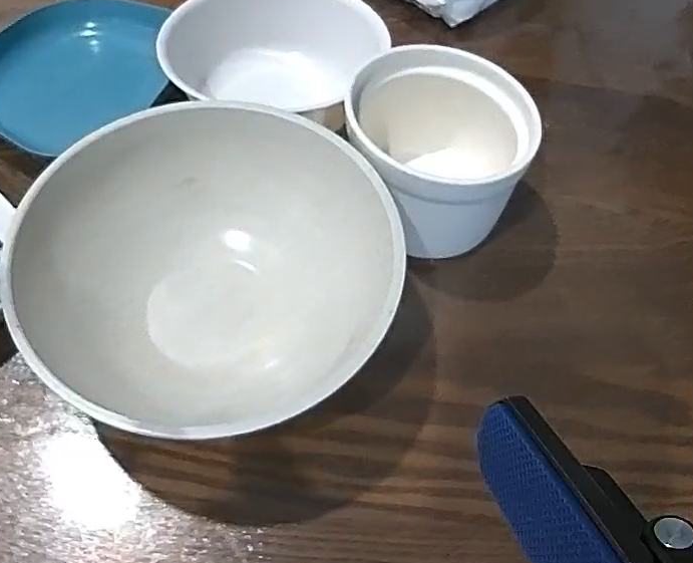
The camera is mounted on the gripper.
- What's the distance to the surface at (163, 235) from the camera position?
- 25 cm
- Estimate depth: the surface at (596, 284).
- 28 cm
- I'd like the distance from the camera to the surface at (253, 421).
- 17 cm
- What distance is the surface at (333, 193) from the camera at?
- 24 cm
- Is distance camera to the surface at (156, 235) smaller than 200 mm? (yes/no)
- no
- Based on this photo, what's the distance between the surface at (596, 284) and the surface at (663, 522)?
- 22 cm
